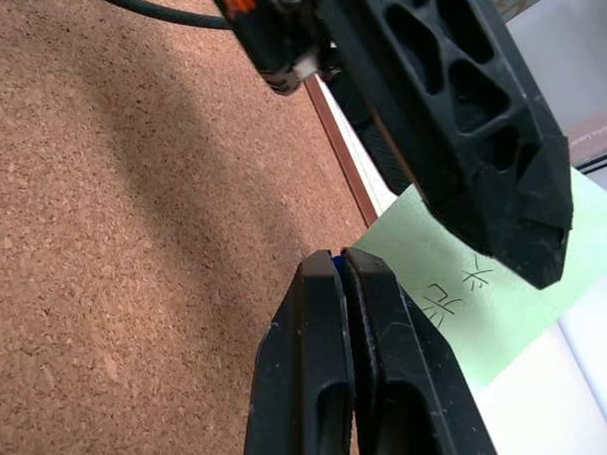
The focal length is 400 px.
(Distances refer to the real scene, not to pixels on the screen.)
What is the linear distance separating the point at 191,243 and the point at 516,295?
0.399 feet

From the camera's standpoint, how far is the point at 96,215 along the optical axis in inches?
5.54

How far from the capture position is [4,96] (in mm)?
134

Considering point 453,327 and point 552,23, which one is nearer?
point 453,327

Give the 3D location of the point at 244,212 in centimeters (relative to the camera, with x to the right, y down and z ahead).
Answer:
(-2.9, -0.8, 19.4)

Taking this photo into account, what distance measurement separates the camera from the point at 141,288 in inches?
5.60

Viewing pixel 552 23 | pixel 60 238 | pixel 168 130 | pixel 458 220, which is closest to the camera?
pixel 458 220

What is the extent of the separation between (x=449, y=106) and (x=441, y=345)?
42 mm

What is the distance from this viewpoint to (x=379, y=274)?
7.7 cm

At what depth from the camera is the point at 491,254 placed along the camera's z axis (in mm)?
90

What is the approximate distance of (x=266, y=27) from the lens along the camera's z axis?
0.263ft

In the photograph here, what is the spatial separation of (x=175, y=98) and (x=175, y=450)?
153 mm

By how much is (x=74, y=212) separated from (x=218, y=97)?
108 millimetres

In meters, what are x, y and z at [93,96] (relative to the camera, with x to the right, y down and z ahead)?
(-0.087, -0.054, 0.159)

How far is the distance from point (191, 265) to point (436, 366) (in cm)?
12.0

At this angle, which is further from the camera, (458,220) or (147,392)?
(147,392)

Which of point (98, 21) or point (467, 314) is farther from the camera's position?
point (98, 21)

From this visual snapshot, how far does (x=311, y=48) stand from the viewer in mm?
83

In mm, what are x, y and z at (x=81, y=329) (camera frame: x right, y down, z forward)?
(-71, 33, 123)

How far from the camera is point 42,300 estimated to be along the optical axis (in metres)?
0.119

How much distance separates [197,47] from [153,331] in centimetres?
15.9

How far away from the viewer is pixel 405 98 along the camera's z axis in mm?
74

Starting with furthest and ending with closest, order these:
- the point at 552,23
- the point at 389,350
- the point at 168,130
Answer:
the point at 552,23, the point at 168,130, the point at 389,350
